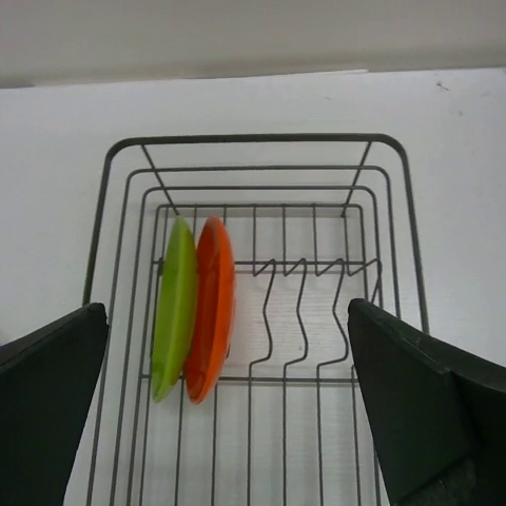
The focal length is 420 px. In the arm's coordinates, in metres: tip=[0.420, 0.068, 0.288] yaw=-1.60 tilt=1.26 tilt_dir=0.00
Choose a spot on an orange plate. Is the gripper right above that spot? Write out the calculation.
Orange plate: at (210, 348)
Going straight down, the gripper lands at: (258, 379)
Gap right in the picture ≈ -0.026 m
Gap up in the picture ≈ 0.008 m
Picture right, in the arm's axes = (cos(yaw), sin(yaw)) = (cos(-1.60), sin(-1.60)) = (-0.029, -1.000)
Picture up, in the arm's axes = (-sin(yaw), cos(yaw)) = (1.000, -0.029)
Move = gap right × picture right + gap up × picture up = -0.026 × (-0.029, -1.000) + 0.008 × (1.000, -0.029) = (0.009, 0.026) m
Goal = tip + move = (0.420, 0.068) + (0.009, 0.026) = (0.429, 0.094) m
Distance to move = √(0.009² + 0.026²) = 0.028 m
Lined up (within 0.02 m)? 0.028 ≥ 0.02, so no
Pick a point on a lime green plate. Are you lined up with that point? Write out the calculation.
Lime green plate: at (177, 305)
Going straight down, the gripper lands at: (258, 379)
Gap right in the picture ≈ -0.047 m
Gap up in the picture ≈ 0.036 m
Picture right, in the arm's axes = (cos(yaw), sin(yaw)) = (cos(-1.60), sin(-1.60)) = (-0.029, -1.000)
Picture up, in the arm's axes = (-sin(yaw), cos(yaw)) = (1.000, -0.029)
Move = gap right × picture right + gap up × picture up = -0.047 × (-0.029, -1.000) + 0.036 × (1.000, -0.029) = (0.037, 0.046) m
Goal = tip + move = (0.420, 0.068) + (0.037, 0.046) = (0.457, 0.114) m
Distance to move = √(0.037² + 0.046²) = 0.059 m
Lined up (within 0.02 m)? 0.059 ≥ 0.02, so no
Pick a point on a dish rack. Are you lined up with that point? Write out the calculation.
Dish rack: at (317, 215)
Going straight down, the gripper lands at: (258, 379)
Gap right in the picture ≈ 0.066 m
Gap up in the picture ≈ 0.165 m
Picture right, in the arm's axes = (cos(yaw), sin(yaw)) = (cos(-1.60), sin(-1.60)) = (-0.029, -1.000)
Picture up, in the arm's axes = (-sin(yaw), cos(yaw)) = (1.000, -0.029)
Move = gap right × picture right + gap up × picture up = 0.066 × (-0.029, -1.000) + 0.165 × (1.000, -0.029) = (0.163, -0.071) m
Goal = tip + move = (0.420, 0.068) + (0.163, -0.071) = (0.583, -0.003) m
Distance to move = √(0.163² + (-0.071)²) = 0.178 m
Lined up (within 0.02 m)? 0.178 ≥ 0.02, so no
